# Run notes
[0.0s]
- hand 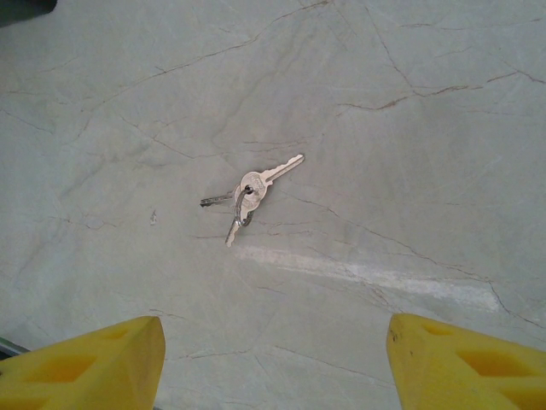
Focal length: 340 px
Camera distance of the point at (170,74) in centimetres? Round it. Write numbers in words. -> Nineteen centimetres.
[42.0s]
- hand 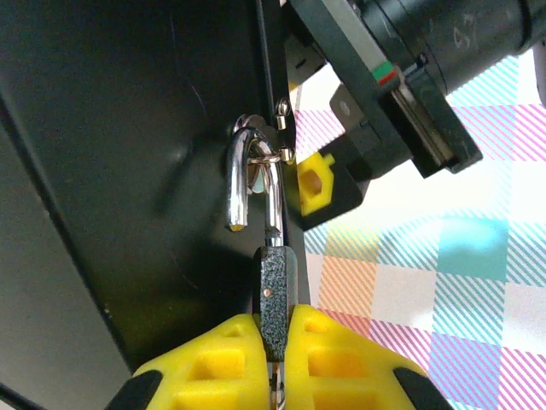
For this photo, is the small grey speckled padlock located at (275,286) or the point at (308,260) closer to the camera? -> The small grey speckled padlock located at (275,286).
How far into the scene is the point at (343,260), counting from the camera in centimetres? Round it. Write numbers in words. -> Fifty-six centimetres.
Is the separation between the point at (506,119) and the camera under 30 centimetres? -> No.
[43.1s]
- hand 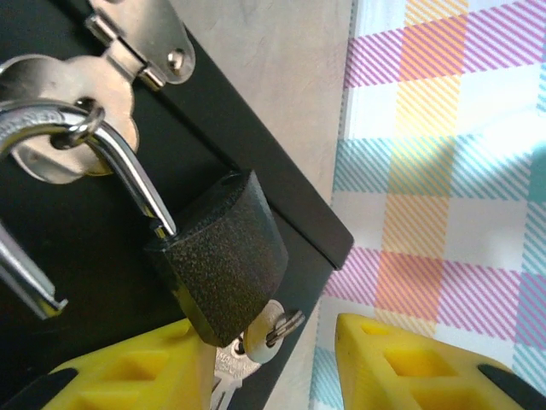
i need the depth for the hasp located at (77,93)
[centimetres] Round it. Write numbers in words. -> Six centimetres.
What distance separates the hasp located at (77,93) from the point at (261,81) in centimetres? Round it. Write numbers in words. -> Thirty-four centimetres.
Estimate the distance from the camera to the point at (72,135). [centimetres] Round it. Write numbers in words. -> Six centimetres.
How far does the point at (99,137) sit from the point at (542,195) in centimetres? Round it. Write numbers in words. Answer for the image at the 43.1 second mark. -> Fifty centimetres.
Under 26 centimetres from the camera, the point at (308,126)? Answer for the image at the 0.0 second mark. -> Yes.
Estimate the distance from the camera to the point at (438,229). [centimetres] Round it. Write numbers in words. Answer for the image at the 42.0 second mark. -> Fifty-one centimetres.
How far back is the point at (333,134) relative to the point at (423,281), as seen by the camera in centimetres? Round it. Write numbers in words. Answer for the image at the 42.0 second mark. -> Nine centimetres.
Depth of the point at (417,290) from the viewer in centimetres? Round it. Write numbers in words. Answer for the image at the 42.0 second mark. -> Fifty-one centimetres.
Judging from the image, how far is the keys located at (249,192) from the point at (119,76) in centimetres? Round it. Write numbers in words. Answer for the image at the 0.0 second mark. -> Eleven centimetres.
